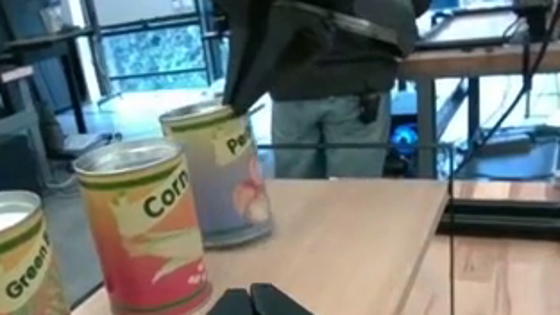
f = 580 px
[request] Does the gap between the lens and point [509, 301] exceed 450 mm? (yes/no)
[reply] yes
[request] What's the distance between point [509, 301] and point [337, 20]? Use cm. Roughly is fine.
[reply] approx. 36 cm
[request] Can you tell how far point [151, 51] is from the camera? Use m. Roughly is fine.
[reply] approx. 4.93 m
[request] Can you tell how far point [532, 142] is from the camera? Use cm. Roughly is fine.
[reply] approx. 309 cm
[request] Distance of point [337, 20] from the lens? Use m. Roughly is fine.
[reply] approx. 0.39 m
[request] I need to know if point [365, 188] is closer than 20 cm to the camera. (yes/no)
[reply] no
